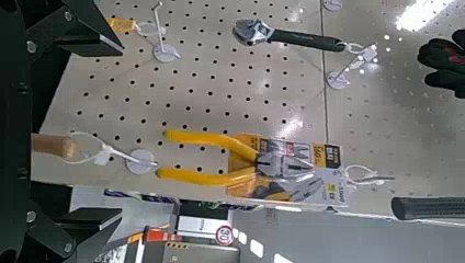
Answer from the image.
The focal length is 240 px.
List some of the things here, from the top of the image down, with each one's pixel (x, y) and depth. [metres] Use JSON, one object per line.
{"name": "black rubber tool handle", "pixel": [331, 44], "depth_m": 0.305}
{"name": "white metal pegboard hook", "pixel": [166, 53], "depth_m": 0.368}
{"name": "black and red glove", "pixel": [448, 57], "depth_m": 0.318}
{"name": "white metal pegboard hook", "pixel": [337, 80], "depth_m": 0.394}
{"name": "wooden tool handle", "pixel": [60, 146], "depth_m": 0.216}
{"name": "yellow tool handle", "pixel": [249, 153], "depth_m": 0.244}
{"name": "yellow-handled pliers", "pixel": [269, 164], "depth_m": 0.243}
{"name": "yellow tool handle", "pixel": [242, 175], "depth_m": 0.235}
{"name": "black rubber tool handle", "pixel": [405, 208], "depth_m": 0.256}

